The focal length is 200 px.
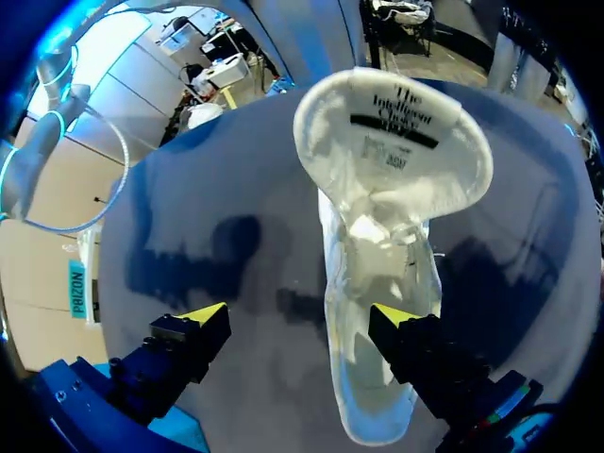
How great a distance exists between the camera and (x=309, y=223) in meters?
0.230

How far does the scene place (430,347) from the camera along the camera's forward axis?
0.164ft

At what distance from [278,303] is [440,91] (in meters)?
0.401

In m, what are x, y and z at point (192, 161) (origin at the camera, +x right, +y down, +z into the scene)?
(-0.210, -0.136, 0.333)

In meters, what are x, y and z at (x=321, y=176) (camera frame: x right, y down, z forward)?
(0.008, -0.022, 0.078)

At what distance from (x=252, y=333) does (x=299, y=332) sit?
65 mm

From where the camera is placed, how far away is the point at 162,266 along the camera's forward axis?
1.014 feet

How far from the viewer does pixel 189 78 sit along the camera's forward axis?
1.575 meters

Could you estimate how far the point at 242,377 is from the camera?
21.7 cm

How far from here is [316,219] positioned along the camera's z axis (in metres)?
0.228

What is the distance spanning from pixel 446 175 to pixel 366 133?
1.49 inches

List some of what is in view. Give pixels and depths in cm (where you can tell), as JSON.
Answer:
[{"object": "shoe", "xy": [371, 269]}, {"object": "tongue", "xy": [391, 142], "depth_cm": 6.7}]

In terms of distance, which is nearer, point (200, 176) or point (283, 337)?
point (283, 337)

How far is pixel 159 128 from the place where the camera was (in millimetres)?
1675

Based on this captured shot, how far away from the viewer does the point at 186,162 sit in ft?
1.119

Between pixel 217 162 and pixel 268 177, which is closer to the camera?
pixel 268 177

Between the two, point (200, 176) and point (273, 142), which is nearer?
point (273, 142)

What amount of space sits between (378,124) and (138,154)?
7.728ft
